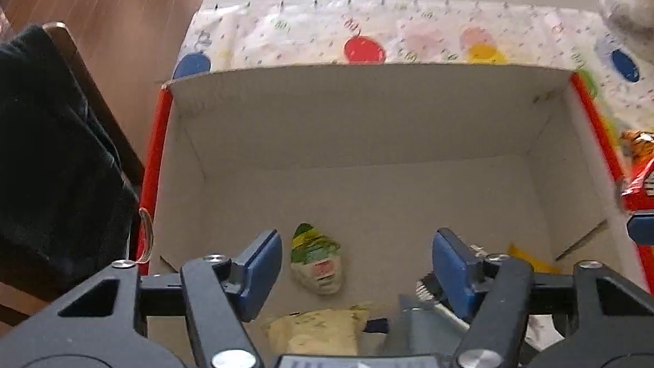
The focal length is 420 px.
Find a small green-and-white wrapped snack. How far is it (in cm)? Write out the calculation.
Position in the image: (319, 259)
Edge pixels: (316, 228), (316, 294)
Size in the image = 294 − 228 = 66 px
Actual size ≈ 4.6 cm
Depth = focal length × actual size / size in the image = 420 × 4.6 / 66 = 29.3 cm
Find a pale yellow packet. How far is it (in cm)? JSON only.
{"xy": [315, 333], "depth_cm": 20.7}
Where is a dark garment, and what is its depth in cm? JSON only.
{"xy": [10, 145], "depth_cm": 35.3}
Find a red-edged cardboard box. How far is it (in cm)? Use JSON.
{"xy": [379, 123], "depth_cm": 29.5}
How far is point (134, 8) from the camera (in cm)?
164.5
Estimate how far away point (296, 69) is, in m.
0.25
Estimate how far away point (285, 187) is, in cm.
31.8
